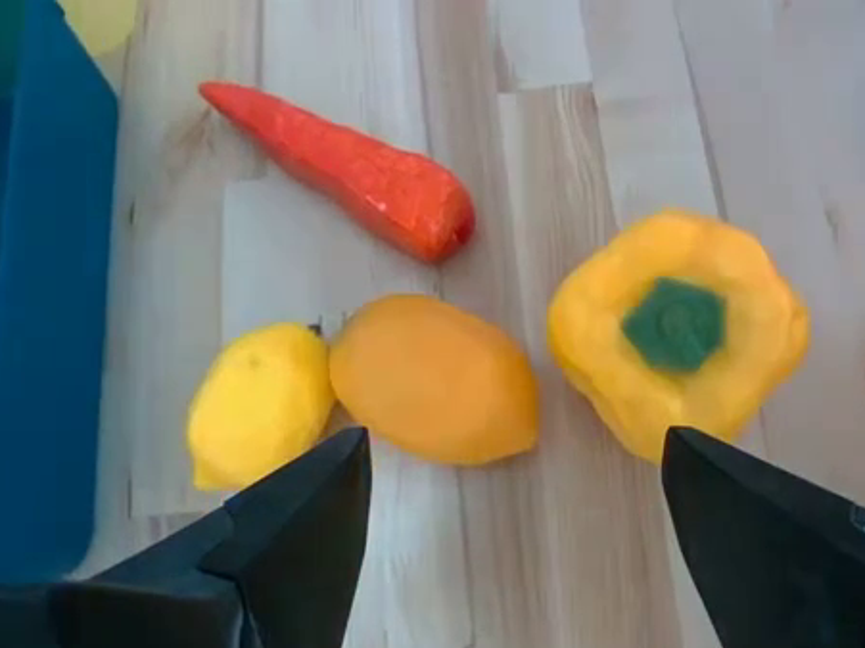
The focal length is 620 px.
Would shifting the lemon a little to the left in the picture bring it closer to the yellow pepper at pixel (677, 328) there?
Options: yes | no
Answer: no
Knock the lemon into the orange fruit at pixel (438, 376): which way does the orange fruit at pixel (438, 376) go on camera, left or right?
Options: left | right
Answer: right
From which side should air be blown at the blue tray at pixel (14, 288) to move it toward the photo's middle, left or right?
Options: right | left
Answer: left
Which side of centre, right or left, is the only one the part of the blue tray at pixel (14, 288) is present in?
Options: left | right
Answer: left
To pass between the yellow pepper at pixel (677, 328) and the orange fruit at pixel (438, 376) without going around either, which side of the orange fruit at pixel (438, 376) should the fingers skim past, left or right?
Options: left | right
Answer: right
